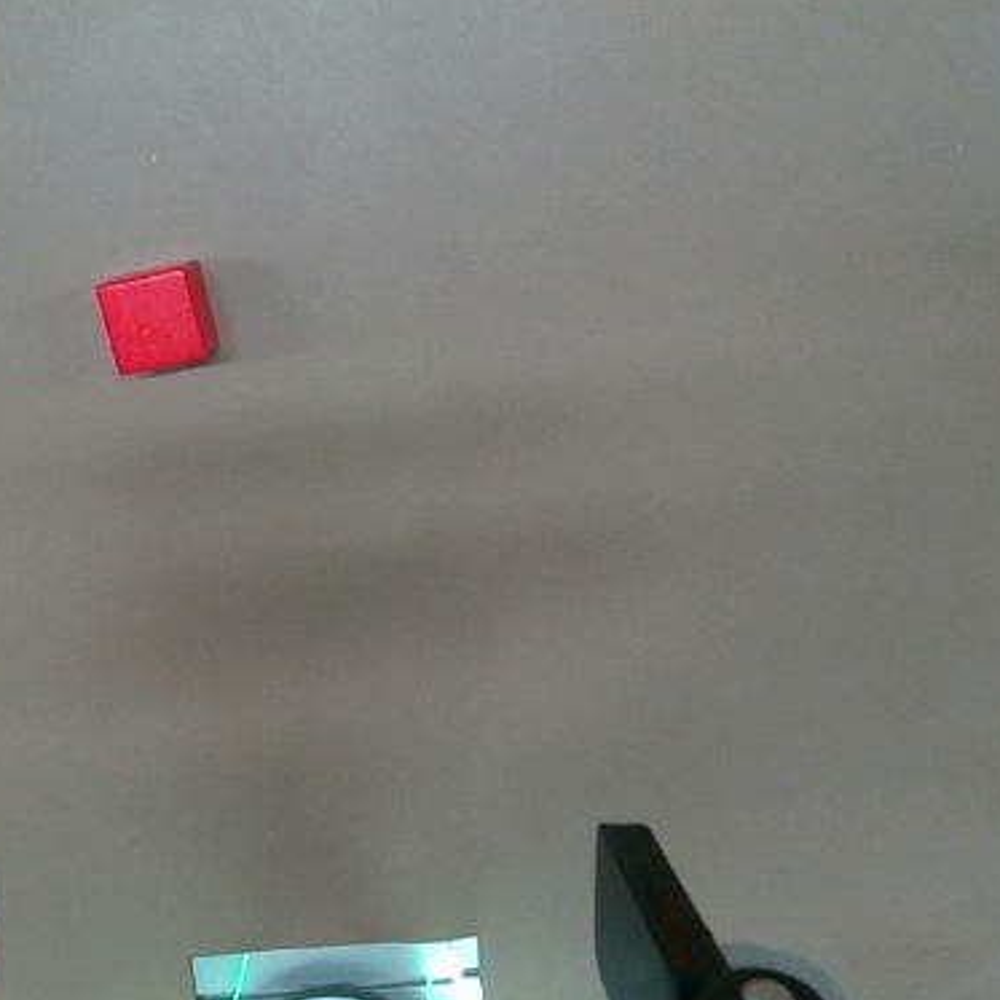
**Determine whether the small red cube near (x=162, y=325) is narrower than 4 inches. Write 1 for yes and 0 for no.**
1

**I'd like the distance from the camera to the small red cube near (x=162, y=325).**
About 54.6 centimeters

